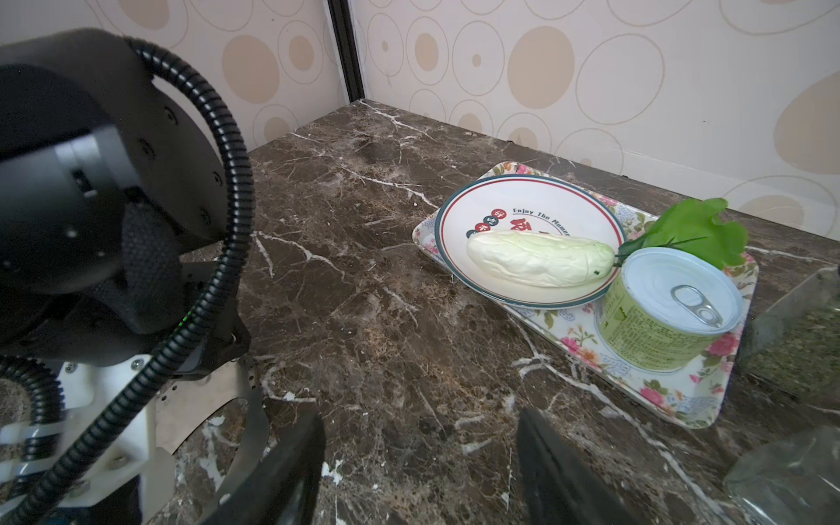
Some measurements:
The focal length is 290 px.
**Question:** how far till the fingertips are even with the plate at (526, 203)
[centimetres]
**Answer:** approximately 30.3 centimetres

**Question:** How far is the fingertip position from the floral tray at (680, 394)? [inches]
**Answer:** approximately 9.8 inches

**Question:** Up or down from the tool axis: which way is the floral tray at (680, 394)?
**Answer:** down

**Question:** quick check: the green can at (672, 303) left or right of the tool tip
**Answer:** right

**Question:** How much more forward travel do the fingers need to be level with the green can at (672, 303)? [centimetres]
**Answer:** approximately 11.2 centimetres

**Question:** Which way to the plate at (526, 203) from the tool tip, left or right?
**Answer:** right

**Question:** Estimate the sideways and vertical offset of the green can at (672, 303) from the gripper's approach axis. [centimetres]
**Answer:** right 18.4 centimetres, down 3.4 centimetres

